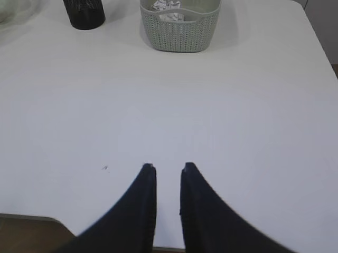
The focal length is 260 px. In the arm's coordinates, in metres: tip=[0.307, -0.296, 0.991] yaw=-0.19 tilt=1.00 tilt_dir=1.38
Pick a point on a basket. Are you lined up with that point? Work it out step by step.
Basket: at (182, 29)
Spot straight below the gripper: (166, 240)
Offset right in the image ≈ 0.034 m
Offset up in the image ≈ 0.348 m
Image right, in the arm's axes = (cos(yaw), sin(yaw)) = (cos(-0.19), sin(-0.19)) = (0.982, -0.189)
Image up, in the arm's axes = (-sin(yaw), cos(yaw)) = (0.189, 0.982)
Move = offset right × image right + offset up × image up = 0.034 × (0.982, -0.189) + 0.348 × (0.189, 0.982) = (0.099, 0.335) m
New position = tip + move = (0.307, -0.296) + (0.099, 0.335) = (0.406, 0.039) m
Distance to move = √(0.099² + 0.335²) = 0.349 m
Lined up (within 0.02 m)? 0.349 ≥ 0.02, so no
